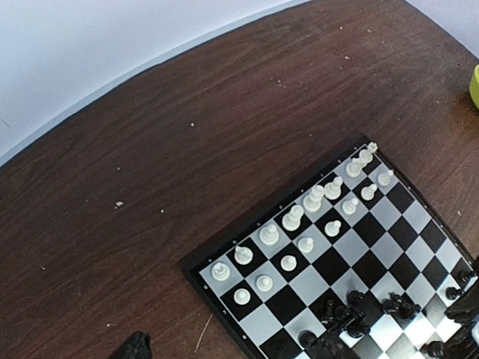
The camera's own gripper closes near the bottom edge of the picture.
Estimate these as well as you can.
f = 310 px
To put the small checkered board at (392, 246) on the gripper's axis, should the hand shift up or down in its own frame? down
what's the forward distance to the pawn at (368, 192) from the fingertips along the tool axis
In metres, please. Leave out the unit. 0.238
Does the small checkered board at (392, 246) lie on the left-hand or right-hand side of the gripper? right
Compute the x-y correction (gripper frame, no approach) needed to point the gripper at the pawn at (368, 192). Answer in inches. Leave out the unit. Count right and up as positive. [6.1, -2.0]
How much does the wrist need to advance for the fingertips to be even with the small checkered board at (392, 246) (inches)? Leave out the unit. 7.6
